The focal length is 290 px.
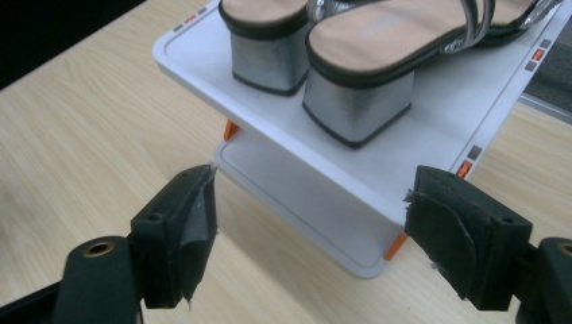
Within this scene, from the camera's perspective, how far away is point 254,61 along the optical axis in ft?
0.604

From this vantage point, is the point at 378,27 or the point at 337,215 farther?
the point at 337,215

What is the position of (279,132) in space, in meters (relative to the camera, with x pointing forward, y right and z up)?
(0.180, -0.003, 0.018)

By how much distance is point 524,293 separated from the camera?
64 millimetres

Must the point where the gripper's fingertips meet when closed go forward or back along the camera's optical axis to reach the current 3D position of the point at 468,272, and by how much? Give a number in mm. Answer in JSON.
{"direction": "back", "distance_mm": 41}

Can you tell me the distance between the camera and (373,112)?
15.7 centimetres

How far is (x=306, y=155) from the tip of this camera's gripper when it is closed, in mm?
59

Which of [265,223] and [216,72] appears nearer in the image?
[216,72]

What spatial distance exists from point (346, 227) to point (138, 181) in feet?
0.861

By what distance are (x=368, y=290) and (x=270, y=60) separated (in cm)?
23.2

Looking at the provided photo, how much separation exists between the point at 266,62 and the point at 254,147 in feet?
0.639

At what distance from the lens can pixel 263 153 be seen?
365mm

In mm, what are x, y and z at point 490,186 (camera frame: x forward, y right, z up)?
(321, 226, -28)

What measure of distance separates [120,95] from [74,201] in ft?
0.573

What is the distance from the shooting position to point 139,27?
528 millimetres

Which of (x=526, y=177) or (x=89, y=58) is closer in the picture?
(x=526, y=177)

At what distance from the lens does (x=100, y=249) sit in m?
0.064

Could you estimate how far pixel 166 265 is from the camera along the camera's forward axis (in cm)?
6.6

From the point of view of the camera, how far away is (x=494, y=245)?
0.213ft

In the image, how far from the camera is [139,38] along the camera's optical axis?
0.512 m

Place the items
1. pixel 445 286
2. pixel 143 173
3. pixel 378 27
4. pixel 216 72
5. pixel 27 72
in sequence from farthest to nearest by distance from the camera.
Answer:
pixel 27 72 > pixel 143 173 > pixel 445 286 > pixel 216 72 > pixel 378 27

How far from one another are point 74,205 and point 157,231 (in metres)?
0.385

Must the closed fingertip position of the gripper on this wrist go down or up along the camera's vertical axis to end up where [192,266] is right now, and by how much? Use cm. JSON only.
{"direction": "down", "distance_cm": 2.1}

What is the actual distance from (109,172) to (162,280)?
0.376 meters

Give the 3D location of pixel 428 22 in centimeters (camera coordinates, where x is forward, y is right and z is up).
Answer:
(15.4, 7.6, 7.4)

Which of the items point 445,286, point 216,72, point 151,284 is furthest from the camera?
point 445,286

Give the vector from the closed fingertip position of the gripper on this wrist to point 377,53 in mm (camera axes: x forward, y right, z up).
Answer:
(29, 35, 59)
